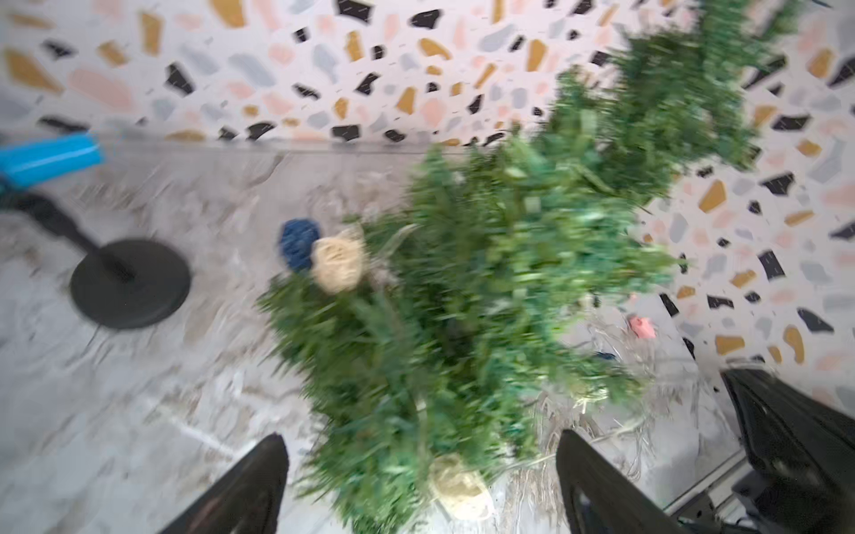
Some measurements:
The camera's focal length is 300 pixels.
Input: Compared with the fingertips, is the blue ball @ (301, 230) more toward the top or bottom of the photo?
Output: top
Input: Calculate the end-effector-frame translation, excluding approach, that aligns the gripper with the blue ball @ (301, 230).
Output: 74 millimetres left / 30 millimetres up
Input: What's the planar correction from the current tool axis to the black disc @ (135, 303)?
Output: 342 millimetres left / 98 millimetres down
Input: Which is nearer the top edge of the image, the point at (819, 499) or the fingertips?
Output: the fingertips
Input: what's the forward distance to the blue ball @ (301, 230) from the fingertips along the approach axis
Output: 112 millimetres
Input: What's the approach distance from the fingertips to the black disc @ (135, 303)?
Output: 243 millimetres
